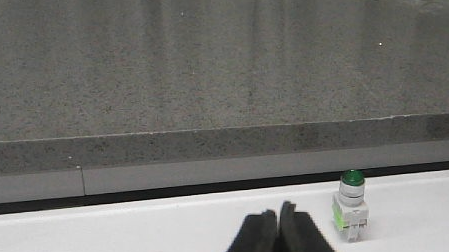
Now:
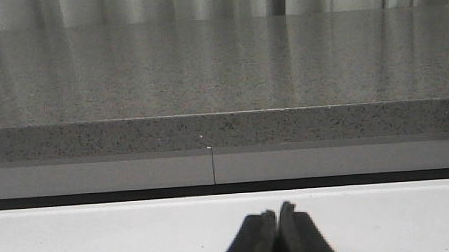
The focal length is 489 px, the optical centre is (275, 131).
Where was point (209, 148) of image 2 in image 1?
[78, 167]
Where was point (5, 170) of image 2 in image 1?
out of view
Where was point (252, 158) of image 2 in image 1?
[122, 173]
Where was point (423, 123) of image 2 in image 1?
[277, 143]
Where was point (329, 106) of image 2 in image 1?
[195, 130]
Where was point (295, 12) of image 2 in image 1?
out of view
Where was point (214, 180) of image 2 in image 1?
[84, 191]
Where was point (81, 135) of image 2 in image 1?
out of view
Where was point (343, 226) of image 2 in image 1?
[205, 239]
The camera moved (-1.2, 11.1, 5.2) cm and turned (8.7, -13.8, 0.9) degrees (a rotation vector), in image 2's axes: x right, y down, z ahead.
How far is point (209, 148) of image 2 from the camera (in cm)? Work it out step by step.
Match in image 1: (78, 167)
Lens distortion: small
Without the rotation = (78, 167) rotated by (-8.7, 13.8, -0.9) degrees = (204, 241)
Disparity in y = 241 - 148 = 93 px
Pixels from centre = 241 - 131 = 110 px
Depth = (focal length * move down - pixels from centre * move ahead) / disparity = (489 * 11.1 - 110 * 5.2) / 93 = (5427.9 - 572) / 93 = 4855.9 / 93 = 52.2 cm
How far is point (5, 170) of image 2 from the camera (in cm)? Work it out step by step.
Match in image 1: out of view, so can't triangulate
Estimated depth: about 53.4 cm
